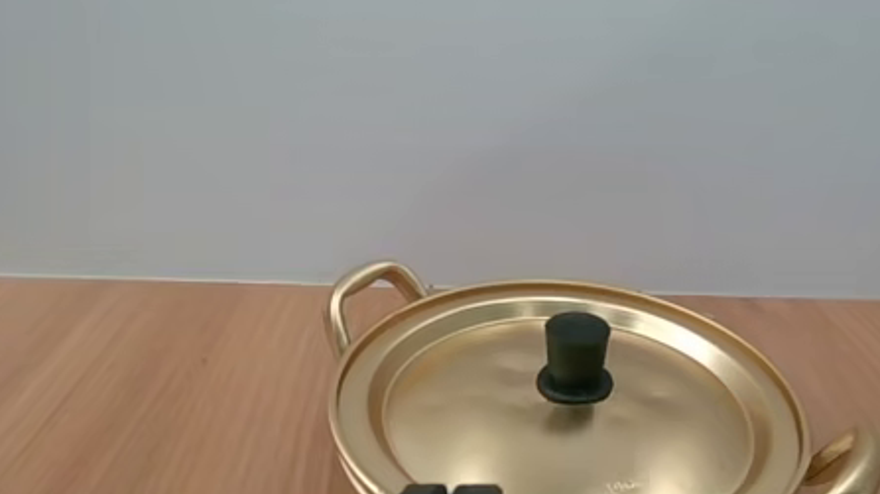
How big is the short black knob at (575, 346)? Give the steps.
True size ≈ 3.3 cm
Opposite edges: (575, 311), (575, 404)
Apparent size = 404 − 311 = 93 px
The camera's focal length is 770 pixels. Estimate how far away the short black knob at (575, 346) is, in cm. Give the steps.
Distance = focal length × true size ÷ apparent size = 770 × 3.3 ÷ 93 = 27.3 cm
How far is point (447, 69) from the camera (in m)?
0.437
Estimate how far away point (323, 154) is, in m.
0.458
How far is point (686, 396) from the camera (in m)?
0.285
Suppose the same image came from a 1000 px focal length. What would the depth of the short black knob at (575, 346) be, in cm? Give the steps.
Distance = focal length × true size ÷ apparent size = 1000 × 3.3 ÷ 93 = 35.5 cm
